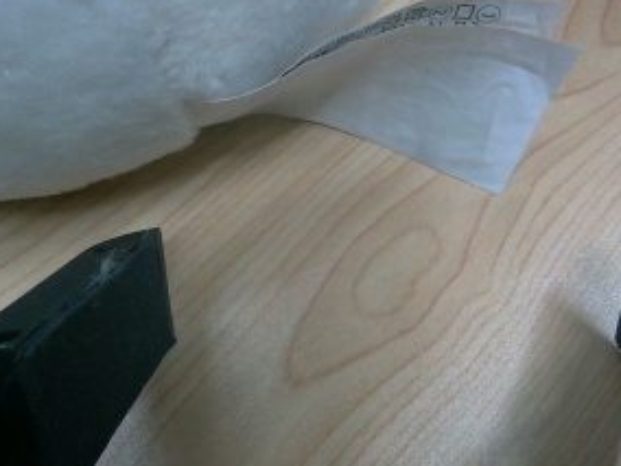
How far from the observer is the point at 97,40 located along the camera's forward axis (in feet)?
0.23

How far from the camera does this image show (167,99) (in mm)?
81

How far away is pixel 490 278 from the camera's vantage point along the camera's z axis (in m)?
0.10

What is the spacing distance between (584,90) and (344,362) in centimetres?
9.7

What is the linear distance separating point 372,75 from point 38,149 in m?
0.07

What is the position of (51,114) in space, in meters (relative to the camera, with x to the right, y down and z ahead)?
(-0.039, -0.018, 0.076)

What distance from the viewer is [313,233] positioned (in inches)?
4.27

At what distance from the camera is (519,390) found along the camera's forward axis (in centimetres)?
9.2

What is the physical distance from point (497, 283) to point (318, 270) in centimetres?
4.0

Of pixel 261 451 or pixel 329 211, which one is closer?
pixel 261 451

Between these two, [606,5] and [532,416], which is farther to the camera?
[606,5]

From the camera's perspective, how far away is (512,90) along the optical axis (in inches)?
3.89

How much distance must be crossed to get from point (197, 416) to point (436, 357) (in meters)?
0.05

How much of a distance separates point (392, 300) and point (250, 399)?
0.04 meters

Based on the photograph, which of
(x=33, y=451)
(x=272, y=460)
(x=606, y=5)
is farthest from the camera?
(x=606, y=5)

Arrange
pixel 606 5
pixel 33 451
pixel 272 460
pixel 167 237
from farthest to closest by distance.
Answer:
1. pixel 606 5
2. pixel 167 237
3. pixel 272 460
4. pixel 33 451

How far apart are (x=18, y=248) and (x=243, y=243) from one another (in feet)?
0.17

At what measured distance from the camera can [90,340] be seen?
66 millimetres

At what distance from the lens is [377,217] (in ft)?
0.36

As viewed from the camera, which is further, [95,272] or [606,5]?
[606,5]

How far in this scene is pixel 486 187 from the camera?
0.11 metres

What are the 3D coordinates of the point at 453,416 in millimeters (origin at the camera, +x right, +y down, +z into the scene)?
(28, 36, 90)

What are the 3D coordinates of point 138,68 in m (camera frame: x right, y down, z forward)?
(-0.026, -0.025, 0.075)
